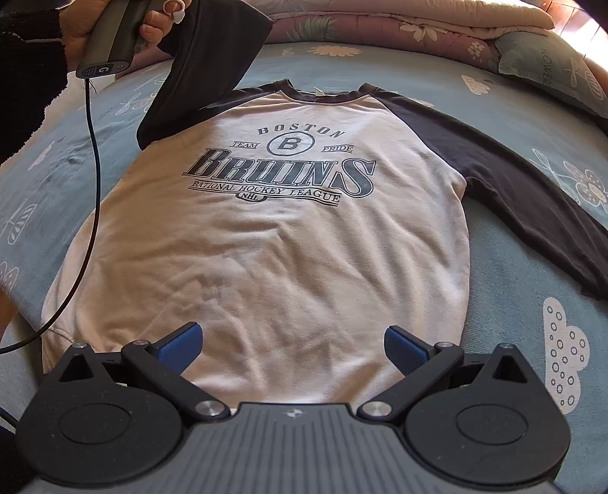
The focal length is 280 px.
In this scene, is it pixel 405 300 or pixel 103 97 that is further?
pixel 103 97

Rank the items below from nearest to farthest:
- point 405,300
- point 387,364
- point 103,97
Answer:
point 387,364 < point 405,300 < point 103,97

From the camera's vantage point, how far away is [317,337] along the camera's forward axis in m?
0.197

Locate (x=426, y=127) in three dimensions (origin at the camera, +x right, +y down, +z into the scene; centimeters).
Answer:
(18.9, -19.0, 34.0)

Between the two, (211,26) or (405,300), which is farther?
(211,26)

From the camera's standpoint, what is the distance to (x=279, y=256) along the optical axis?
234mm

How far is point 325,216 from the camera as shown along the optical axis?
0.256 meters

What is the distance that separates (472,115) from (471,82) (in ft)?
0.751

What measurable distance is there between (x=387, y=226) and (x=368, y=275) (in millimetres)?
55

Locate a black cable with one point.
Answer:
(97,171)

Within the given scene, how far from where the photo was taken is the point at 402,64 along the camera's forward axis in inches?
21.42

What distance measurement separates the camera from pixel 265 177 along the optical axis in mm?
305

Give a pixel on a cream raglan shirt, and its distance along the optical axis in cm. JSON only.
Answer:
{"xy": [266, 243], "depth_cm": 23.9}

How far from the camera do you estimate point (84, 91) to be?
1194 millimetres

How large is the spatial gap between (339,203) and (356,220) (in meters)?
0.026

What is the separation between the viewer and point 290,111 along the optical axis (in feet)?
1.330

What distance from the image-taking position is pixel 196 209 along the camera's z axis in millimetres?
289

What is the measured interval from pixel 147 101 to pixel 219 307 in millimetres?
659

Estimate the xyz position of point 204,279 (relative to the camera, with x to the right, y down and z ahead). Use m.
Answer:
(-0.076, 0.016, 0.234)
